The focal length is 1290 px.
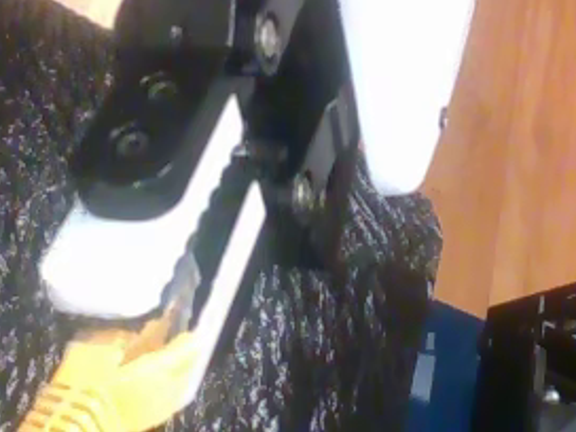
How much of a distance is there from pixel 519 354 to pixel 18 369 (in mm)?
305

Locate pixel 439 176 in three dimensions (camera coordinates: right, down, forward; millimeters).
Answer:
(217, -56, 1847)

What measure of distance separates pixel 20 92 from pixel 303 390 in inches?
7.18

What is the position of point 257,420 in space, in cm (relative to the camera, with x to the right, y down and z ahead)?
(-1.4, 9.0, 56.6)

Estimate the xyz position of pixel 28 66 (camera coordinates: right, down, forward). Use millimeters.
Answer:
(-108, -62, 540)

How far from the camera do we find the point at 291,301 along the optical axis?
591 mm

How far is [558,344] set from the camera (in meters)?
0.700

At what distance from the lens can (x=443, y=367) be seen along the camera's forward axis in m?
0.696

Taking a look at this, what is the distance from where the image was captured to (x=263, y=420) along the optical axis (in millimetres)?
567

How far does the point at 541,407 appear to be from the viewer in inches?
27.29

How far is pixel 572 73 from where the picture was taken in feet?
6.770

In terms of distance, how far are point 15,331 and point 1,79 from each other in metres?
0.104

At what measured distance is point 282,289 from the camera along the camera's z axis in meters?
0.589

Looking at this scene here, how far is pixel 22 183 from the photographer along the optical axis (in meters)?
0.527

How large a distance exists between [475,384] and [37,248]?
0.290 metres

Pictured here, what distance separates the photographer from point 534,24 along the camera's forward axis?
6.689ft
